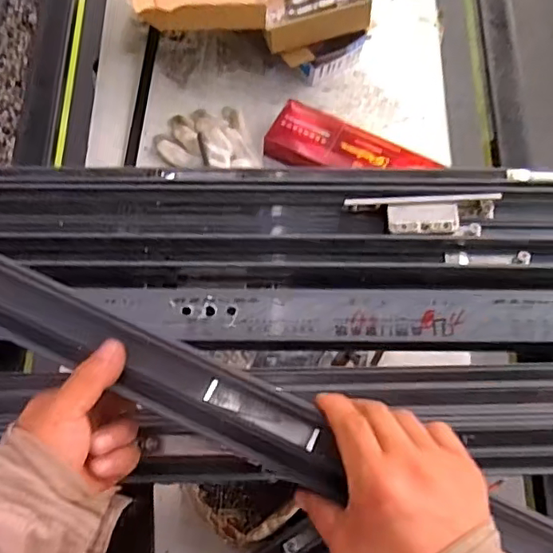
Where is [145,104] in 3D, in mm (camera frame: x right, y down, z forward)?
(-220, -286, 962)

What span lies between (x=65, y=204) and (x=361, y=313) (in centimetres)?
32.2

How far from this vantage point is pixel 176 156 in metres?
0.929

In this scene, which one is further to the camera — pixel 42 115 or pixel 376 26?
pixel 376 26

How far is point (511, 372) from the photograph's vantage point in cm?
54.0

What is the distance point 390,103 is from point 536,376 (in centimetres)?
59.5

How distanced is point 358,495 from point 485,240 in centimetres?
35.4

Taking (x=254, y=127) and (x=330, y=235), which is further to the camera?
(x=254, y=127)

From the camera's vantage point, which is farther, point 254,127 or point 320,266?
point 254,127

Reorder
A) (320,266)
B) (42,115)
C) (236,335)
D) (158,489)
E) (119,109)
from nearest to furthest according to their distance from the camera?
1. (236,335)
2. (320,266)
3. (42,115)
4. (158,489)
5. (119,109)

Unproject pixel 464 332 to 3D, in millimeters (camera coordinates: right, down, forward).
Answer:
(177, 54, 542)

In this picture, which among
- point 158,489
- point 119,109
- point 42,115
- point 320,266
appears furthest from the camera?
point 119,109

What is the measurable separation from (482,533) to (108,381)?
24.8 cm

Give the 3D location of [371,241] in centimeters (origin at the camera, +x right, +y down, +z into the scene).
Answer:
(9.6, -3.4, 58.8)

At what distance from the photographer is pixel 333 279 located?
0.590 m

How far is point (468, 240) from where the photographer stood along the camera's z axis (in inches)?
23.39

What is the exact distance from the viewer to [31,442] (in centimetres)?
34.2

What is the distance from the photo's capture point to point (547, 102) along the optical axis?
1726 millimetres

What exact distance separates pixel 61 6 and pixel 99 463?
599 mm

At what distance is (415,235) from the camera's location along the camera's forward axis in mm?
587

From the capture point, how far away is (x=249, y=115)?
965mm

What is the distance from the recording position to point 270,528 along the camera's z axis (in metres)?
0.672

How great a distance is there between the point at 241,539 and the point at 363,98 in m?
0.725
